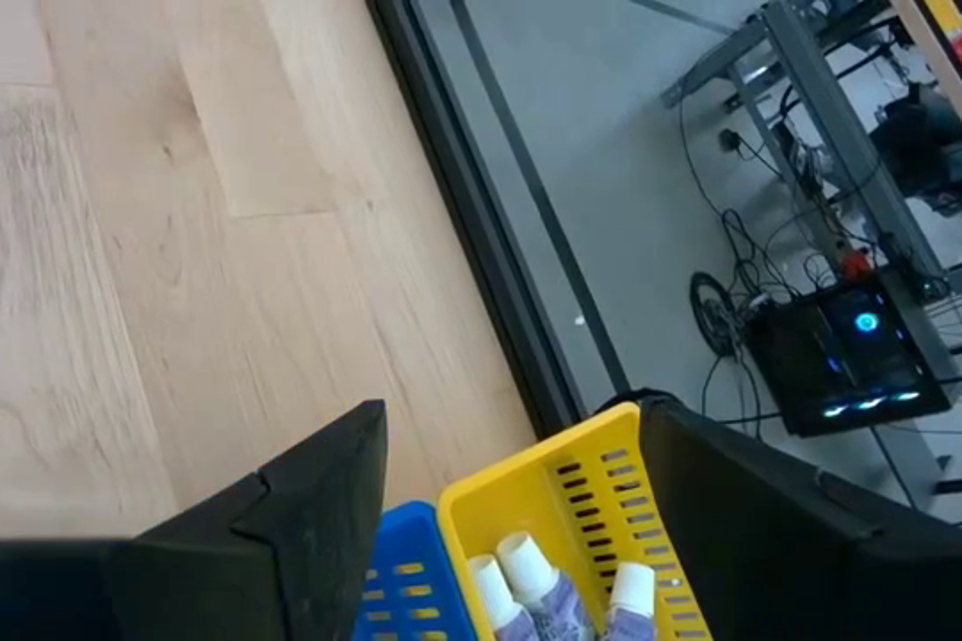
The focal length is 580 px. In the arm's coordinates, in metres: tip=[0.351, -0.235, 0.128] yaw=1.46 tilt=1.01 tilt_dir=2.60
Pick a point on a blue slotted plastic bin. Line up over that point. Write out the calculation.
Blue slotted plastic bin: at (412, 608)
Spot straight below the gripper: (289, 523)
Offset right in the picture ~ 0.032 m
Offset up in the picture ~ -0.027 m
Picture right, in the arm's axes = (cos(yaw), sin(yaw)) = (cos(1.46), sin(1.46)) = (0.111, 0.994)
Picture up, in the arm's axes = (-sin(yaw), cos(yaw)) = (-0.994, 0.111)
Move = offset right * picture right + offset up * picture up = 0.032 * (0.111, 0.994) + (-0.027) * (-0.994, 0.111) = (0.030, 0.029) m
Target = tip + move = (0.351, -0.235) + (0.030, 0.029) = (0.381, -0.206) m
Distance to move = sqrt(0.030**2 + 0.029**2) = 0.042 m
Already lined up (within 0.02 m)? 0.042 >= 0.02, so no
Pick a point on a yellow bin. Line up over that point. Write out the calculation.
Yellow bin: at (567, 492)
Spot straight below the gripper: (289, 523)
Offset right in the picture ~ 0.123 m
Offset up in the picture ~ 0.025 m
Picture right, in the arm's axes = (cos(yaw), sin(yaw)) = (cos(1.46), sin(1.46)) = (0.111, 0.994)
Picture up, in the arm's axes = (-sin(yaw), cos(yaw)) = (-0.994, 0.111)
Move = offset right * picture right + offset up * picture up = 0.123 * (0.111, 0.994) + 0.025 * (-0.994, 0.111) = (-0.011, 0.125) m
Target = tip + move = (0.351, -0.235) + (-0.011, 0.125) = (0.340, -0.110) m
Distance to move = sqrt((-0.011)**2 + 0.125**2) = 0.125 m
Already lined up (within 0.02 m)? 0.125 >= 0.02, so no
